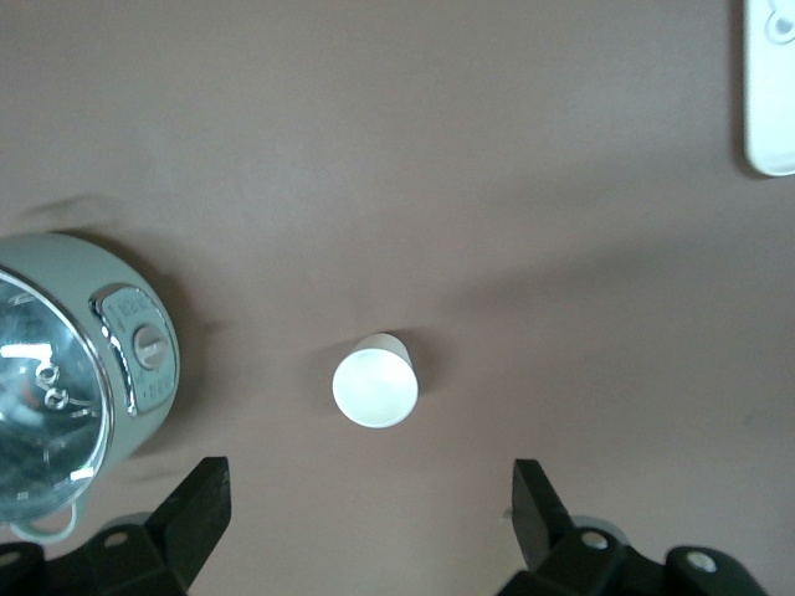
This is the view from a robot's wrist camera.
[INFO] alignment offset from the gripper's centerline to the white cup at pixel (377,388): left: 1.3 centimeters and down: 3.9 centimeters
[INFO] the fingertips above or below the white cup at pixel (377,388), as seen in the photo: below
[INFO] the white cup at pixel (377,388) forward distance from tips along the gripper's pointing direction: 27.4 centimeters
